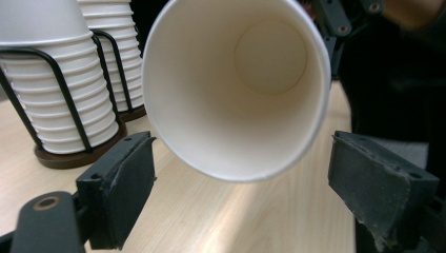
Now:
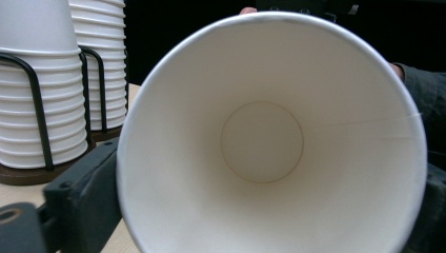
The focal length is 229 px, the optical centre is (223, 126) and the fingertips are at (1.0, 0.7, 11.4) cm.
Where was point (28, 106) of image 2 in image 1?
[58, 96]
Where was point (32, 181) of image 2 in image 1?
[77, 164]
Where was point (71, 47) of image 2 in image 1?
[82, 31]
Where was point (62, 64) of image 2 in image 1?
[79, 50]
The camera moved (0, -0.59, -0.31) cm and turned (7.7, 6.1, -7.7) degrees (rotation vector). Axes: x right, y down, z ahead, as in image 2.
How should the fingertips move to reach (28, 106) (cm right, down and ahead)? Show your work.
Match in image 1: (58, 96)
Lens distortion: small
Without the rotation = (58, 96) rotated by (-7.7, -6.1, 7.7) degrees = (25, 101)
Disparity in y = 101 − 106 = -5 px, too small to triangulate
Depth by eye ≈ 21.6 cm
Right of the camera = (x − centre x) × depth ÷ focal length = (28 − 223) × 21.6 ÷ 229 = -18.4 cm
Down from the camera = (y − centre y) × depth ÷ focal length = (106 − 126) × 21.6 ÷ 229 = -1.9 cm
From the fingertips = (right, down, depth) − fingertips = (-18.4, -1.9, 21.6) − (1.0, 0.7, 11.4) = (-19.4, -2.6, 10.2) cm
Is that point where the fingertips would close? no
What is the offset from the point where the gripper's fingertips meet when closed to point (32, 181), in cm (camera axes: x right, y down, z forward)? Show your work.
Match in image 1: (77, 164)
Lens distortion: small
Without the rotation = (77, 164) rotated by (-7.7, -6.1, 7.7) degrees = (29, 177)
Disparity in y = 177 − 181 = -4 px, too small to triangulate
Depth by eye ≈ 23.5 cm
Right of the camera ≈ -19.8 cm
Down from the camera ≈ 5.7 cm
From the fingertips = (right, down, depth) − fingertips = (-19.8, 5.7, 23.5) − (1.0, 0.7, 11.4) = (-20.8, 5.0, 12.1) cm
Is that point where the fingertips would close? no
